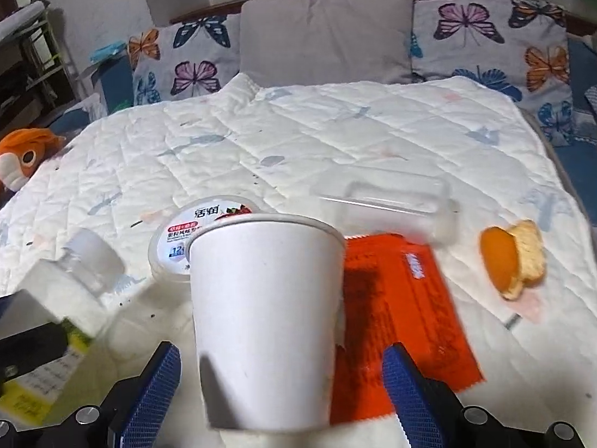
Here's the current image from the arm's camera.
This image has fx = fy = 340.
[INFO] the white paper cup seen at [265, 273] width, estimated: 5.9 cm
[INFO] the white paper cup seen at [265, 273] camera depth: 12.9 cm
